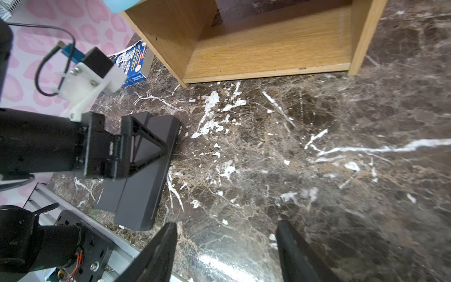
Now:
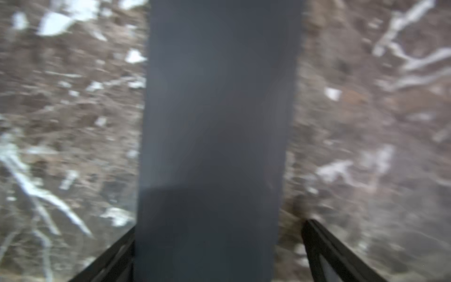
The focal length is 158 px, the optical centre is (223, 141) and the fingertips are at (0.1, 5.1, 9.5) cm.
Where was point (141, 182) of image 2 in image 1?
[207, 190]
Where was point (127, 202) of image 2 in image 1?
[200, 198]
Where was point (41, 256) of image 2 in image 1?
[164, 217]
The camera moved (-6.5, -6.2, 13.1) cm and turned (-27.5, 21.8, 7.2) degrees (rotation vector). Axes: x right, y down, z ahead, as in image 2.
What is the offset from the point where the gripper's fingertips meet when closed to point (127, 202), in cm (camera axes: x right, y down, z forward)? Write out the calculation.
In image 1: (200, 198)
Lens distortion: small
Corrected for the turn = (200, 198) rotated by (27.5, -21.8, -7.2) degrees = (138, 128)
Disparity in y = 128 - 202 = -74 px
Pixels from centre = 128 - 141 = -13 px
Depth = (focal length · move down - pixels from centre · move ahead) / disparity = (158 · (-6.2) - (-13) · 13.1) / (-74) = (-979.6 - (-170.3)) / (-74) = -809.3 / (-74) = 10.9 cm
Right of the camera ≈ -6.6 cm
Down from the camera ≈ 3.9 cm
Offset = (right, down, depth) - fingertips = (-6.6, 3.9, 10.9) - (0.1, 5.1, 9.5) = (-6.7, -1.2, 1.4) cm
Would the fingertips close on that exact spot? no
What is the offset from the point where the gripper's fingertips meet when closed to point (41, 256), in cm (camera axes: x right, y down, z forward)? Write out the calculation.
In image 1: (164, 217)
Lens distortion: small
Corrected for the turn = (164, 217) rotated by (27.5, -21.8, -7.2) degrees = (101, 154)
Disparity in y = 154 - 256 = -102 px
Pixels from centre = 154 - 141 = 13 px
Depth = (focal length · move down - pixels from centre · move ahead) / disparity = (158 · (-6.2) - 13 · 13.1) / (-102) = (-979.6 - 170.3) / (-102) = -1149.9 / (-102) = 11.3 cm
Right of the camera ≈ -13.0 cm
Down from the camera ≈ 7.7 cm
Offset = (right, down, depth) - fingertips = (-13.0, 7.7, 11.3) - (0.1, 5.1, 9.5) = (-13.1, 2.6, 1.8) cm
Would the fingertips close on that exact spot? no
